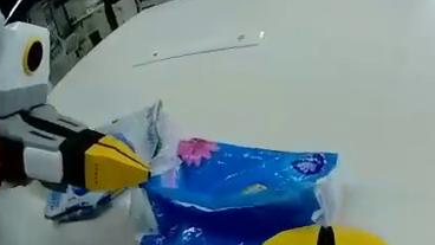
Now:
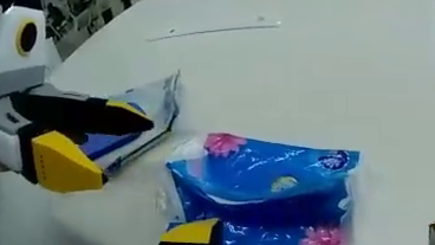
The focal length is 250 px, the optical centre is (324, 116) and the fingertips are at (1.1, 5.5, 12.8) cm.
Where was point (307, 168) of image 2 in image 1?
[279, 174]
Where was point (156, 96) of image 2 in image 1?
[140, 126]
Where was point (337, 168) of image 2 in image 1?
[312, 173]
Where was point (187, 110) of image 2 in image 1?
[170, 139]
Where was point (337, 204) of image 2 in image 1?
[310, 216]
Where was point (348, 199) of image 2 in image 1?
[320, 211]
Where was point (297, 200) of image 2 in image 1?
[267, 209]
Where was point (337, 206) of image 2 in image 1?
[310, 219]
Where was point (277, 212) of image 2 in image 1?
[249, 225]
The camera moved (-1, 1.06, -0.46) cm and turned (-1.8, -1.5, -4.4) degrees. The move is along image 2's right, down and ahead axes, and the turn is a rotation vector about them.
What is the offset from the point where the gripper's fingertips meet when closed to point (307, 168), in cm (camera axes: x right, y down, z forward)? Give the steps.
Same point in image 1: (279, 174)
Lens distortion: too large to triangulate
Depth by eye ≈ 17.8 cm
Right of the camera = (x − centre x) × depth ÷ focal length = (307 − 324) × 17.8 ÷ 250 = -1.2 cm
Down from the camera = (y − centre y) × depth ÷ focal length = (168 − 116) × 17.8 ÷ 250 = 3.7 cm
Offset = (right, down, depth) − fingertips = (-1.2, 3.7, 17.8) − (1.1, 5.5, 12.8) = (-2.3, -1.8, 5.0) cm
Between the fingers? no
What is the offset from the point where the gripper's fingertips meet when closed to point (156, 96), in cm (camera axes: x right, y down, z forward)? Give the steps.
Same point in image 1: (140, 126)
Lens distortion: too large to triangulate
Depth by eye ≈ 25.2 cm
Right of the camera ≈ -20.2 cm
Down from the camera ≈ -2.4 cm
Offset = (right, down, depth) − fingertips = (-20.2, -2.4, 25.2) − (1.1, 5.5, 12.8) = (-21.3, -7.9, 12.4) cm
Between the fingers? no
